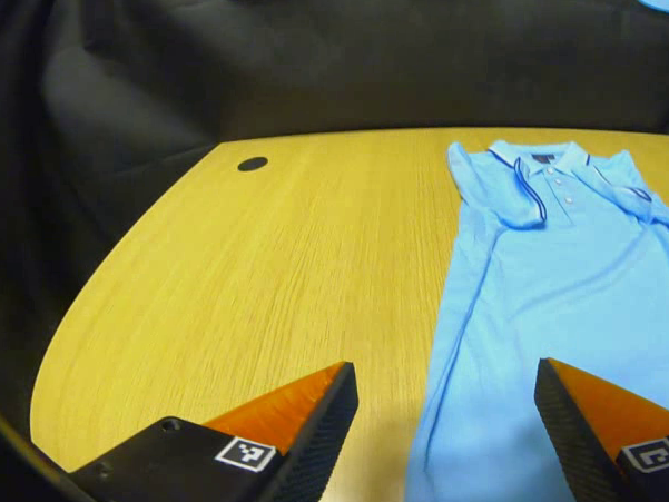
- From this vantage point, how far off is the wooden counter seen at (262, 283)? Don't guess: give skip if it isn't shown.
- 0.334 metres
